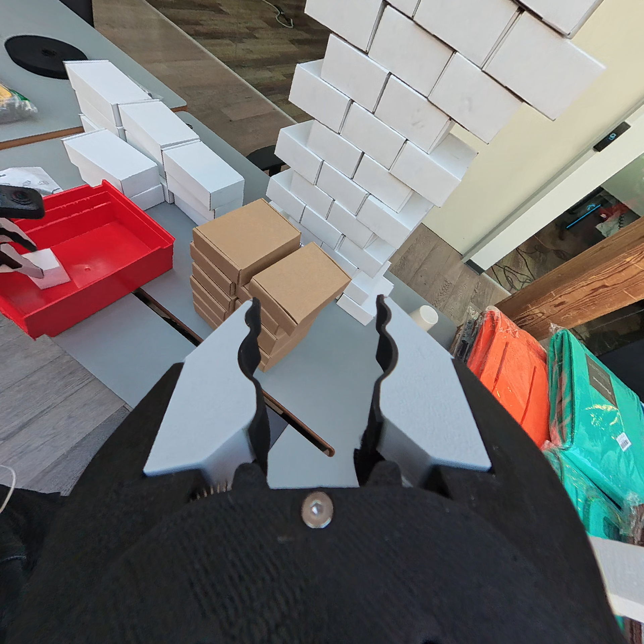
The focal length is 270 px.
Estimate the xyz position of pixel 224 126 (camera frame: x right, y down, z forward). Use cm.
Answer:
(-79.6, -160.1, 221.4)

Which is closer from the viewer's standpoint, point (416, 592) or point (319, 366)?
point (416, 592)

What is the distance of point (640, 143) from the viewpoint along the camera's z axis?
59.63 inches

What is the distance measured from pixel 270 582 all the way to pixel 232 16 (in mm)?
5106

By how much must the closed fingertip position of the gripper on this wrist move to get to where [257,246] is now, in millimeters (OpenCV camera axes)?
(-107, -114, 298)

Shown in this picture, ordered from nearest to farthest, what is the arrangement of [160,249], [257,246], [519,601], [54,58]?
[519,601] < [257,246] < [160,249] < [54,58]

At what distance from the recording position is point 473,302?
224.4 centimetres

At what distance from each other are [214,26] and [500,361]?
445.1 centimetres

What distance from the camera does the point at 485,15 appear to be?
30.1 centimetres

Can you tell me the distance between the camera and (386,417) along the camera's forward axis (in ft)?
0.235

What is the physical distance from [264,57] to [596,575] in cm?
437.4

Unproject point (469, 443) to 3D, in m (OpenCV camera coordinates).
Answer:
(0.036, 0.029, 0.066)

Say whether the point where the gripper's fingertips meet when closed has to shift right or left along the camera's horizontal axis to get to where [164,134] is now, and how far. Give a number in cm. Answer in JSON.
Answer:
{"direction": "left", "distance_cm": 36.7}

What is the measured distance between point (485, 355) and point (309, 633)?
0.701m

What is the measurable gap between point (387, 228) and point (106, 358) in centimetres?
59.8

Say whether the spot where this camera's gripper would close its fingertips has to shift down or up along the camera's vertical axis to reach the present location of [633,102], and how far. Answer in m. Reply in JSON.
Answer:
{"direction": "up", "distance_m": 1.190}

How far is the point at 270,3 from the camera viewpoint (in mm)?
3938

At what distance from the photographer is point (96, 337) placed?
1.754 feet

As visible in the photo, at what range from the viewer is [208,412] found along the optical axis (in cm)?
7.4

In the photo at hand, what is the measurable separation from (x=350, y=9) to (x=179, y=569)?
559 millimetres

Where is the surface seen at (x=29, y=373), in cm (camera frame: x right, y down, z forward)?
(-113.0, 19.9, 104.5)

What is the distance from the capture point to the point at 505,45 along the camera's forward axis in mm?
305

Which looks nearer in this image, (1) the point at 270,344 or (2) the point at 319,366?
(1) the point at 270,344

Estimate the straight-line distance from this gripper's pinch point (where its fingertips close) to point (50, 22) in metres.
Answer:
1.547

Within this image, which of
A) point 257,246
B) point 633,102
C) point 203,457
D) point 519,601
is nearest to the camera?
point 519,601

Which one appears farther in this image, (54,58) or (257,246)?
(54,58)

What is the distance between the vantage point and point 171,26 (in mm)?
2701
